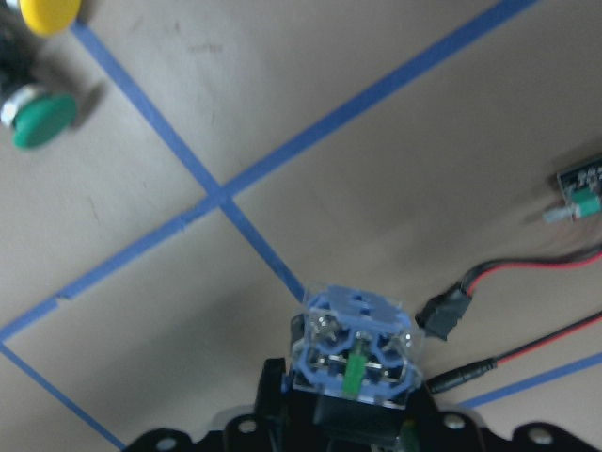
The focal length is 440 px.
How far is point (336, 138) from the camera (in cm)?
24.6
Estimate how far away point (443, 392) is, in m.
0.325
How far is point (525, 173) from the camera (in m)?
0.245
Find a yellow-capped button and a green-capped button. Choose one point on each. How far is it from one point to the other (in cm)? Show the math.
Yellow-capped button: at (47, 18), depth: about 20.4 cm
Green-capped button: at (40, 121), depth: about 22.0 cm
Difference in the image plane: about 4.7 cm
Depth difference = 22.0 - 20.4 = 1.6 cm
Distance = sqrt(difference in the image plane^2 + depth difference^2) = sqrt(4.7^2 + 1.6^2) = 5.0 cm
